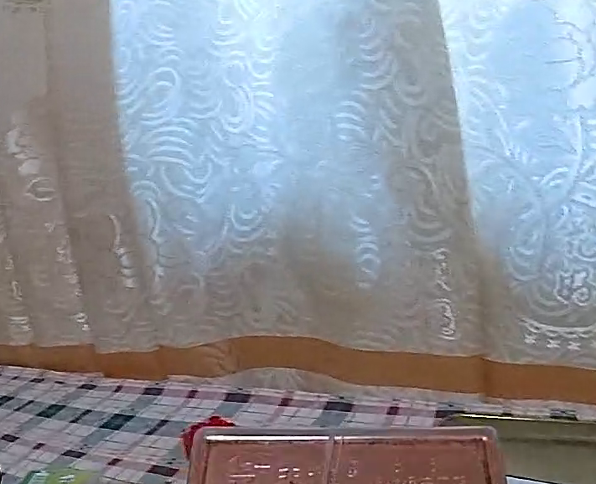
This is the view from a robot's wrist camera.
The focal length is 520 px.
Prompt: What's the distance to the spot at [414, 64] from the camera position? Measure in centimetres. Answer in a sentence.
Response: In camera coordinates, the spot at [414, 64] has a depth of 32.2 centimetres.

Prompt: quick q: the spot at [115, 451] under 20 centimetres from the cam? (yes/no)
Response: No.

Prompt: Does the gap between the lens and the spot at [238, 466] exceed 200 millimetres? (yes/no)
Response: No.

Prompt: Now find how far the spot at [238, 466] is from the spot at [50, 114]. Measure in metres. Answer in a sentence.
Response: The distance from the spot at [50, 114] to the spot at [238, 466] is 0.431 metres.

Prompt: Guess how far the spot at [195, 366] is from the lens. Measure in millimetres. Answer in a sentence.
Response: The spot at [195, 366] has a depth from the camera of 443 millimetres.

